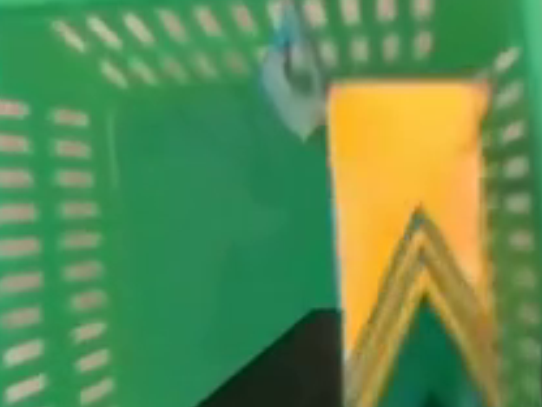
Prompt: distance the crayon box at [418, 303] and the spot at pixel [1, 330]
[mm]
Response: Approximately 102 mm.

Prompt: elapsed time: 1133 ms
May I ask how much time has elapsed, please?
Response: 1133 ms

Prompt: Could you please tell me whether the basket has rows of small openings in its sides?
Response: Yes, its sides have rows of small openings.

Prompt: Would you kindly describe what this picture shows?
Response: A blurry close-up looks into a green plastic basket, with a yellow-orange and green box on the right, a dark shape at the bottom edge and a small pale bluish item near the top.

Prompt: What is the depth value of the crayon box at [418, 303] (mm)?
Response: Approximately 109 mm.

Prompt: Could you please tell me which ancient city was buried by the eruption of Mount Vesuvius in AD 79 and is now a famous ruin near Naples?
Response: Pompeii was buried by that eruption.

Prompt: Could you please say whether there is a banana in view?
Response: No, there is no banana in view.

